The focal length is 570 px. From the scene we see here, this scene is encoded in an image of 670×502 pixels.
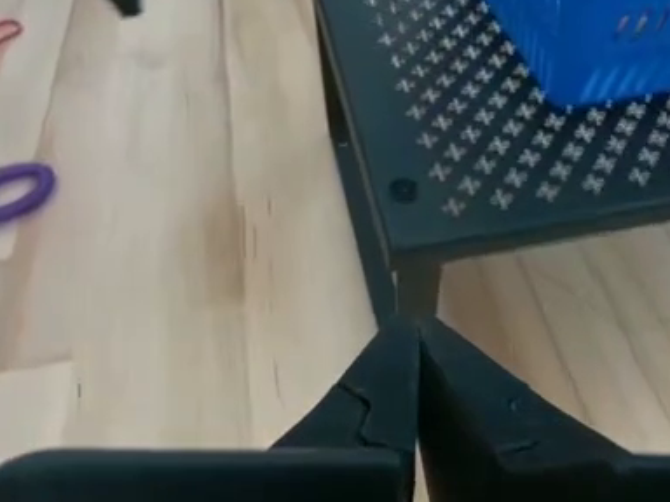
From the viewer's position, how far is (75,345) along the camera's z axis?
31.3 centimetres

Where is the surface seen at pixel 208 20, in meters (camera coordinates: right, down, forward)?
(-0.110, -0.204, 0.499)

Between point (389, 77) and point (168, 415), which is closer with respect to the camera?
point (389, 77)

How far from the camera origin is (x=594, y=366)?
0.283 m

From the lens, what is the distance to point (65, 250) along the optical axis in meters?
0.354

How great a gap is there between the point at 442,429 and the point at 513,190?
11.8 centimetres

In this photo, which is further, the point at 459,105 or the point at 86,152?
the point at 86,152

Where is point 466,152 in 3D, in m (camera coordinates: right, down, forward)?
(0.046, -0.034, 0.191)

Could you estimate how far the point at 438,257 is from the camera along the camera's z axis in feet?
0.569

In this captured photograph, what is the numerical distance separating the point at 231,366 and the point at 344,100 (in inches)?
6.13

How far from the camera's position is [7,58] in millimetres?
480

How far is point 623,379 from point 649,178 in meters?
0.140

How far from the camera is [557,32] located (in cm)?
17.3

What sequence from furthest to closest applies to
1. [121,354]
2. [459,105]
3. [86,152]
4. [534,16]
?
[86,152]
[121,354]
[459,105]
[534,16]

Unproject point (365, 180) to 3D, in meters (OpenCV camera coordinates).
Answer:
(0.011, -0.024, 0.193)

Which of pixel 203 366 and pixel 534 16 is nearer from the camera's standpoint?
pixel 534 16

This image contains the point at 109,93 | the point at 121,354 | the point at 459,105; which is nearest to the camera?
the point at 459,105

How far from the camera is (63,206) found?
0.376 meters

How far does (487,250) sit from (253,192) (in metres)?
0.225

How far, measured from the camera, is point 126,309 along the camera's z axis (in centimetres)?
32.5

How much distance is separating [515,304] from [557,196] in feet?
0.470

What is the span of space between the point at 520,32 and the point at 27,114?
37.8cm

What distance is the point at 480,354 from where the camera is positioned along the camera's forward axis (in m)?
0.085
